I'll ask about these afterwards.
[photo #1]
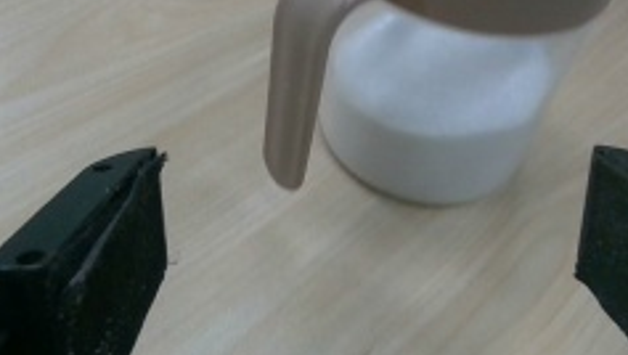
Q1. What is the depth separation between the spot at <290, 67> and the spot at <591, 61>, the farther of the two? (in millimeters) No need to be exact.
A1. roughly 117 millimetres

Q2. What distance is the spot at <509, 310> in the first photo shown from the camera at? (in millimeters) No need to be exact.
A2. roughly 181 millimetres

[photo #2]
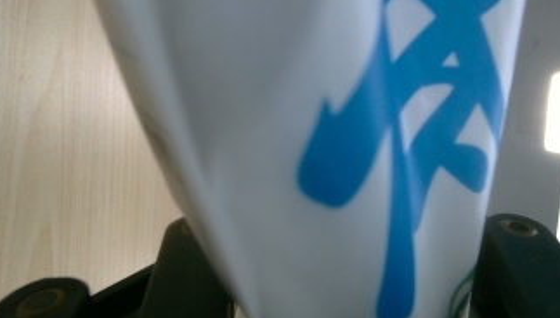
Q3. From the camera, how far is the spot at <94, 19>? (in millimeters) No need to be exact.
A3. roughly 210 millimetres

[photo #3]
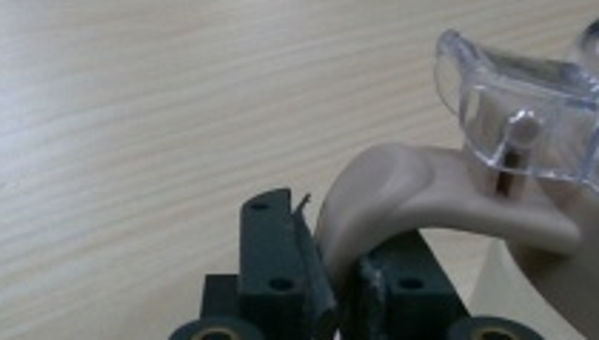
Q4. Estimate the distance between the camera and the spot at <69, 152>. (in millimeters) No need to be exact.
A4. roughly 232 millimetres

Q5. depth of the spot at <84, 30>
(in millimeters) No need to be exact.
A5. roughly 302 millimetres

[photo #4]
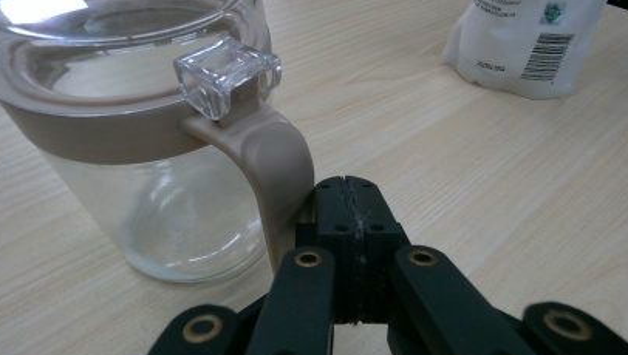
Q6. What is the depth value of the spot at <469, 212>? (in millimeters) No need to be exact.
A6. roughly 178 millimetres

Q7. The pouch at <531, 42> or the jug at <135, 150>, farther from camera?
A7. the pouch

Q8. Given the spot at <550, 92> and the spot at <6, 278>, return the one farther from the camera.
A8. the spot at <550, 92>

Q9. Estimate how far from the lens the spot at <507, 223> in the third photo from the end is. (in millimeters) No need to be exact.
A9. roughly 71 millimetres

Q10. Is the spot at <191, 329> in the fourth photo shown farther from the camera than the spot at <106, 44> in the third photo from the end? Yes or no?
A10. no

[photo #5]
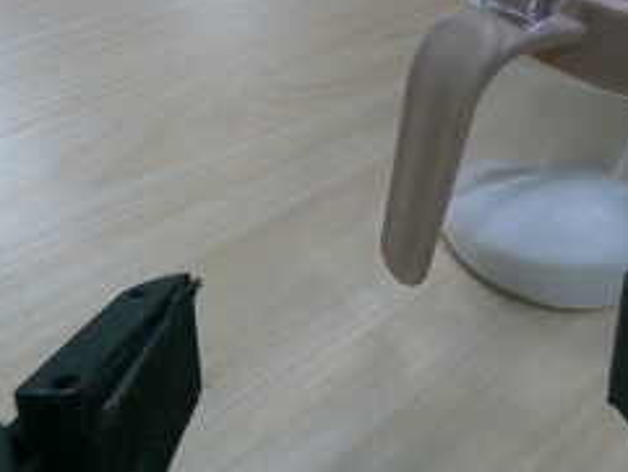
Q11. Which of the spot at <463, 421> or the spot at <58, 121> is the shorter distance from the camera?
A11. the spot at <463, 421>

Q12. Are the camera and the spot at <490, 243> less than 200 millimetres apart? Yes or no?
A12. yes

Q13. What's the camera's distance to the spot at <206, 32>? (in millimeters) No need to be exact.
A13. roughly 294 millimetres

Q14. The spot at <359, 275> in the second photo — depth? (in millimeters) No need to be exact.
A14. roughly 61 millimetres

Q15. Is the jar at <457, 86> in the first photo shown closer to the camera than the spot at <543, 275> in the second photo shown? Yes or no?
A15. no

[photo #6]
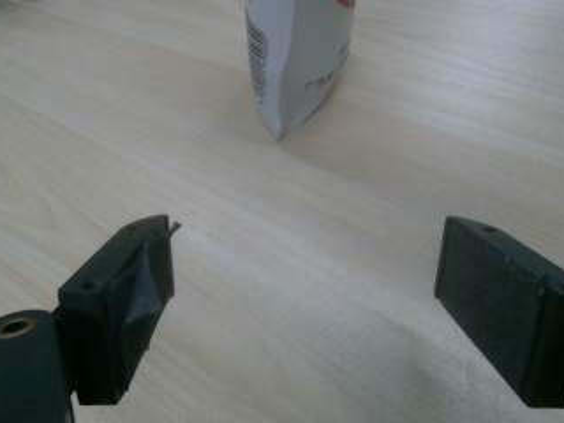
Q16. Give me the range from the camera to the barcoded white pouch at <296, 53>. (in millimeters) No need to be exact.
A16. roughly 156 millimetres

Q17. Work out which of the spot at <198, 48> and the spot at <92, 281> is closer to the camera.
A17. the spot at <92, 281>

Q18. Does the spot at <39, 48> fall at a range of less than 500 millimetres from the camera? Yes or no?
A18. yes

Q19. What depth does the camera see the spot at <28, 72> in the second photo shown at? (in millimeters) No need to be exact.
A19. roughly 170 millimetres

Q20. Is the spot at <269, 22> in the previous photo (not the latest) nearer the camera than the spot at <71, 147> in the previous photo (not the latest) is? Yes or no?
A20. no

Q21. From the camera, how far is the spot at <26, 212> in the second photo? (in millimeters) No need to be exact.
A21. roughly 183 millimetres

